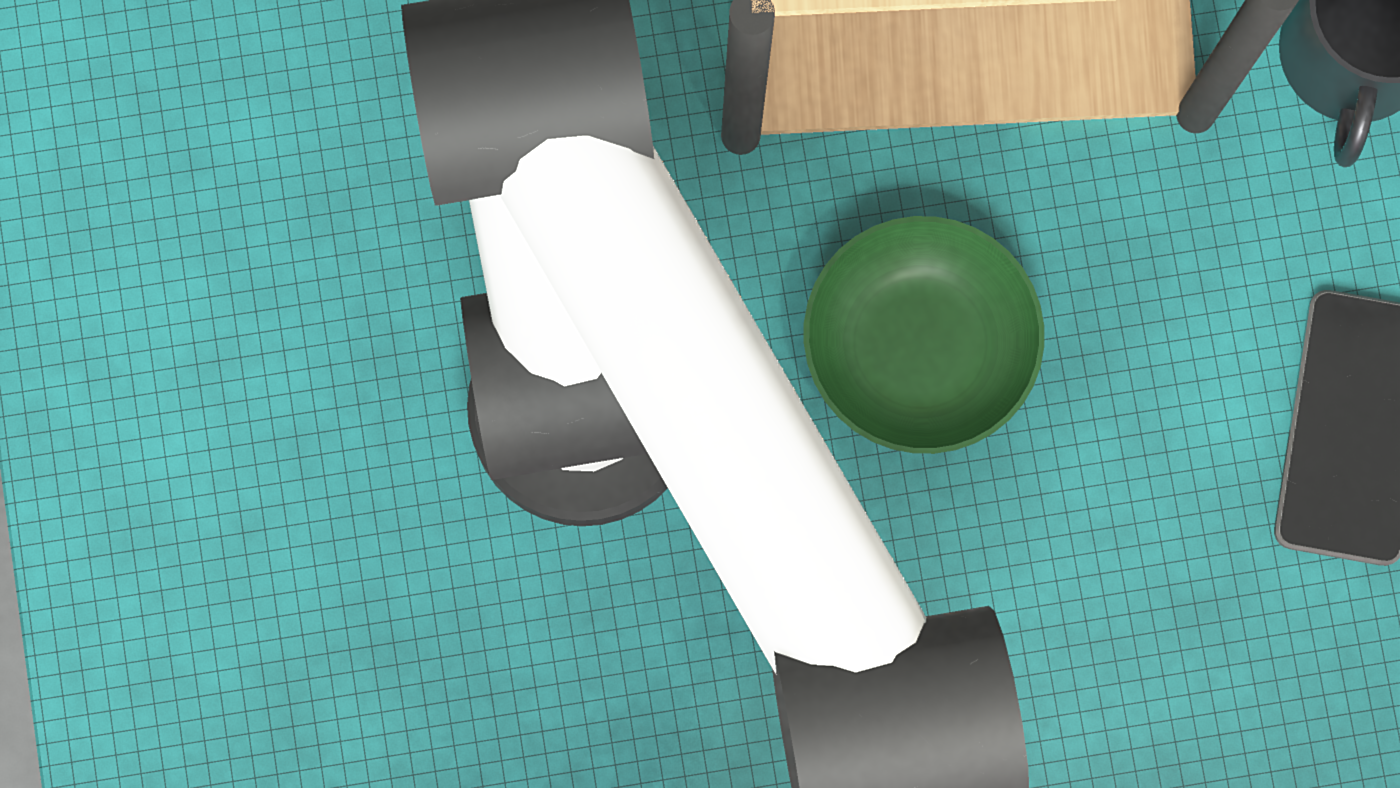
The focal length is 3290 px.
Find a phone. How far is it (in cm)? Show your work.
Pixel: (1345, 434)
Opposite edges: (1334, 556), (1374, 298)
Size in the image = √((1374 - 1334)² + (556 - 298)²) = 261 px
Physical size ≈ 14.2 cm
Depth = focal length · physical size / size in the image = 3290 · 14.2 / 261 = 179.0 cm
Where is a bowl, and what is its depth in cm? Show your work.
Pixel: (924, 334)
Opposite edges: (804, 335), (1043, 335)
Size in the image = 1043 - 804 = 239 px
Physical size ≈ 12.7 cm
Depth = focal length · physical size / size in the image = 3290 · 12.7 / 239 = 174.8 cm
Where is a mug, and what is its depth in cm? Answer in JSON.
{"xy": [1335, 80], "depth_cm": 174.3}
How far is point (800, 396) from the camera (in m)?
1.78
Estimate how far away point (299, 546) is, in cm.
176.3
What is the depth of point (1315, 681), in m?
1.76
